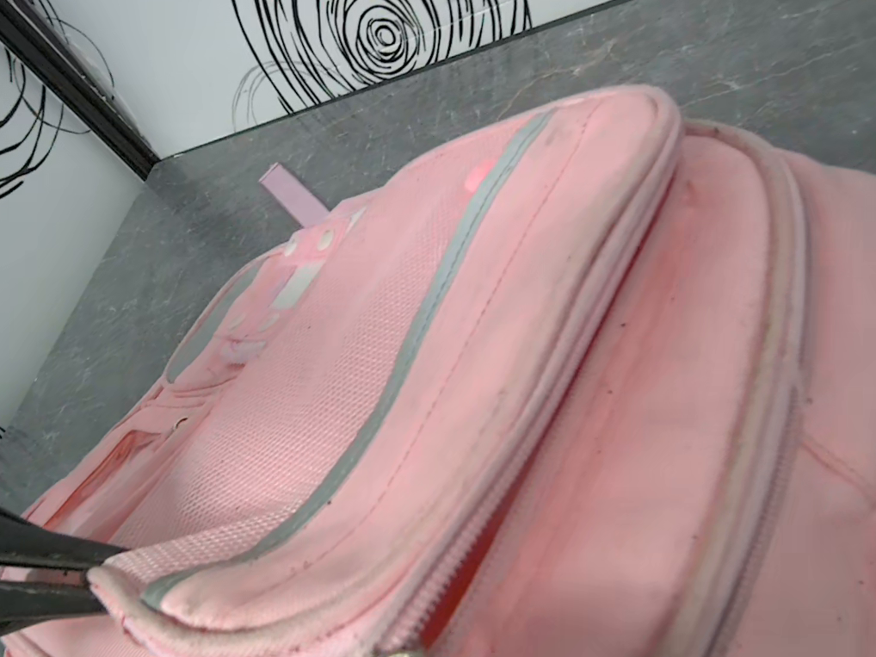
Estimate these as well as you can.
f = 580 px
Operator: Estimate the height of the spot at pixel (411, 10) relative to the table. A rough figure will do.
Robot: 28 mm
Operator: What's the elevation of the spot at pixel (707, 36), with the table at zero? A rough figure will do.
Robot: 0 mm
